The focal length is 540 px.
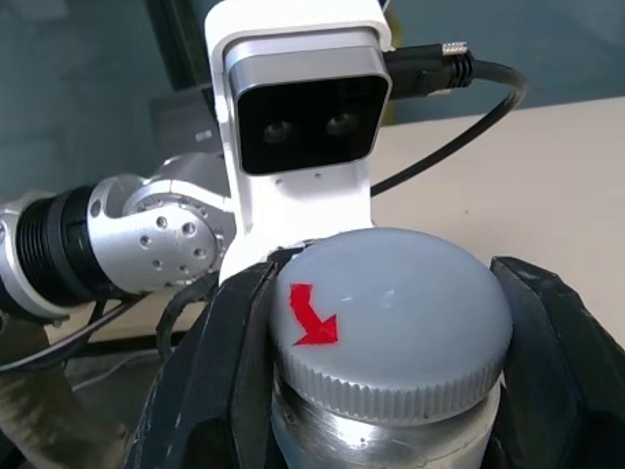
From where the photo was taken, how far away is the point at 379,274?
0.117 m

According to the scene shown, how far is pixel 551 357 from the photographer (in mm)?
89

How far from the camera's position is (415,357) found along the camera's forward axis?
0.330 ft

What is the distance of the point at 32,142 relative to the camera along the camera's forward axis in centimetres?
103.0

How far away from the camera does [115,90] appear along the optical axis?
976 mm

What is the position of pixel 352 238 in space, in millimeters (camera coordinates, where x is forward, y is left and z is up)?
(128, -9, -1)

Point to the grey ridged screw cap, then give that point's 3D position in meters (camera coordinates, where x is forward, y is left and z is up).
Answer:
(391, 311), at (0.109, -0.016, -0.016)

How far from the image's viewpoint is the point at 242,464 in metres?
0.083

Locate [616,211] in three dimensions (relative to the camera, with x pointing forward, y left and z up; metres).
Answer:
(0.449, -0.261, 0.020)

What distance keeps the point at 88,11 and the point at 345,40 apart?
87.8cm

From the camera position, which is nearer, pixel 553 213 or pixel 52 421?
pixel 553 213

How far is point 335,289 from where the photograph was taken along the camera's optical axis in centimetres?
11.5

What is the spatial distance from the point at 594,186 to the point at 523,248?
0.120 m

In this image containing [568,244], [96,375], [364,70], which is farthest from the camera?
[96,375]

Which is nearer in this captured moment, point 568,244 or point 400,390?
point 400,390

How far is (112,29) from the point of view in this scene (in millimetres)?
915

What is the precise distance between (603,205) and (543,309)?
423 mm

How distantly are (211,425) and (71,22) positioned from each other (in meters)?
0.986
